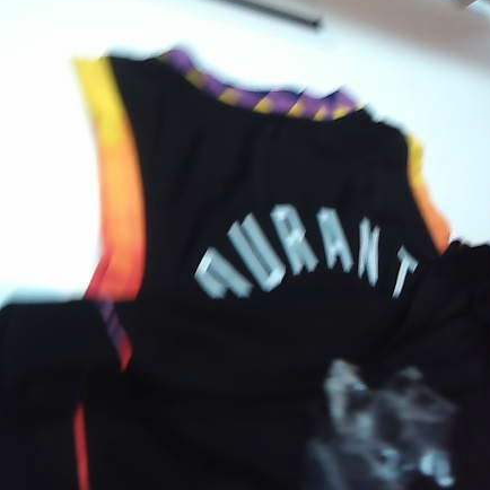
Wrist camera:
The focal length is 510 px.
> How far off is the jersey located at x=252, y=287 from the hand's fingertips? Reply in plain English.
The jersey located at x=252, y=287 sits 204mm from the gripper's fingertips.
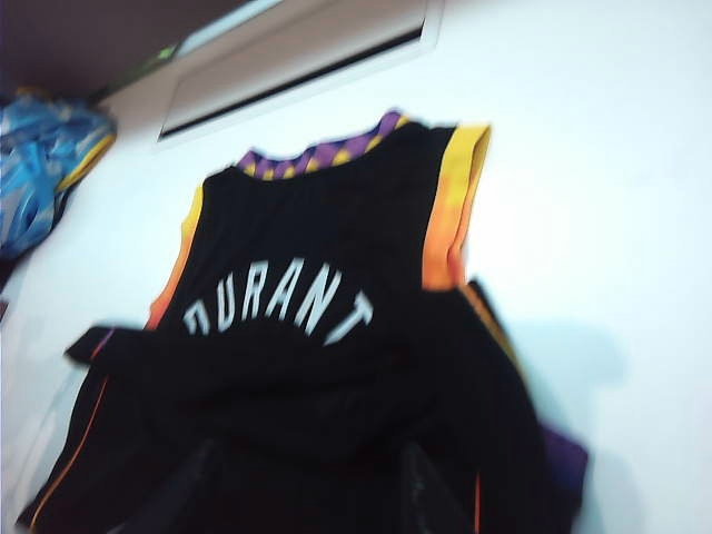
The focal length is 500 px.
> How far off is the jersey located at x=323, y=334 from the hand's fingertips? Reply in plain English.
The jersey located at x=323, y=334 sits 229mm from the gripper's fingertips.
